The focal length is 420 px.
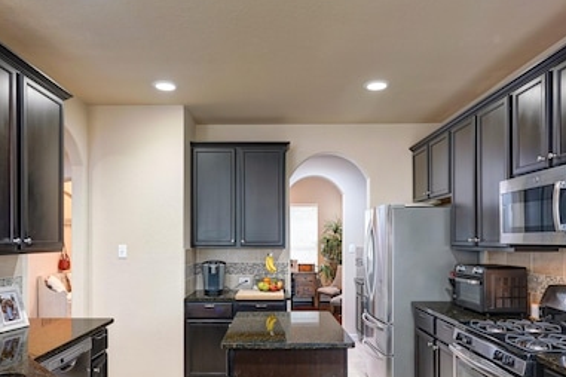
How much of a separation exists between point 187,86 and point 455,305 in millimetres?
2849

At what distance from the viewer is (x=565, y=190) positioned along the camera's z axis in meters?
2.14

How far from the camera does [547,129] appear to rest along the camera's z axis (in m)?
2.49

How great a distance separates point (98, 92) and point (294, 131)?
201 centimetres

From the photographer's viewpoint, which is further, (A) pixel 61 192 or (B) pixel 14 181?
(A) pixel 61 192

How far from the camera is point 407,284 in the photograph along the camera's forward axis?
3.61m

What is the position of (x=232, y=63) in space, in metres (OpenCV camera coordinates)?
(-0.36, -0.87, 3.06)

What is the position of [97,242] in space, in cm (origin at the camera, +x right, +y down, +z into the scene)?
(-176, 52, 390)

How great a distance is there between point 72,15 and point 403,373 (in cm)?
355

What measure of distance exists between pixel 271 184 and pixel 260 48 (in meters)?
1.74

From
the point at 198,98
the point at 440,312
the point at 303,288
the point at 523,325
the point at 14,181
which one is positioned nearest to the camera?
the point at 14,181

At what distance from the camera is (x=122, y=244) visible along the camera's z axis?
153 inches

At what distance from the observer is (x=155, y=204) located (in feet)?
12.9

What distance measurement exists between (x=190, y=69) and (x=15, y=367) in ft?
7.34

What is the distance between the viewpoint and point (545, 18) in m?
2.50

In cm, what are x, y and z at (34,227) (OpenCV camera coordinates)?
(-141, 23, 234)

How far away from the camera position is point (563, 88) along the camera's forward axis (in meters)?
2.37

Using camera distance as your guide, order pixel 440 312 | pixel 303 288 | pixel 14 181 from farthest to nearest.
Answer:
pixel 303 288 → pixel 440 312 → pixel 14 181

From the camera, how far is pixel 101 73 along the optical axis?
322cm

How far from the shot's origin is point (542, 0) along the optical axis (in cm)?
231

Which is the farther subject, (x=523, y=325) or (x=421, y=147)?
(x=421, y=147)

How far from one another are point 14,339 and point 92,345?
438 mm

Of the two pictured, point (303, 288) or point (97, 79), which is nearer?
point (97, 79)
